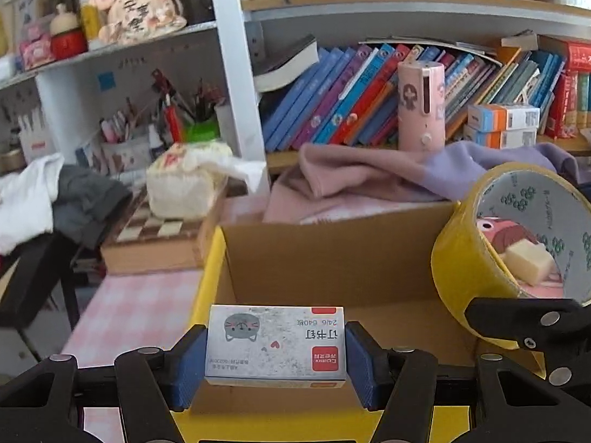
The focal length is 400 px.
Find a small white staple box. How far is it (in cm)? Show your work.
Location: (255, 346)
Endpoints: (275, 386), (277, 306)
Size in the image = sqrt((277 - 275)^2 + (386 - 306)^2) = 80 px
Actual size ≈ 3.0 cm
Depth = focal length * actual size / size in the image = 400 * 3.0 / 80 = 15.0 cm
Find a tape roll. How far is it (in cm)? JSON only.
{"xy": [525, 194], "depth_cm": 17.6}
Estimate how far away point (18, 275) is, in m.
0.529
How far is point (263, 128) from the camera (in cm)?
73.4
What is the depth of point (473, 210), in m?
0.152
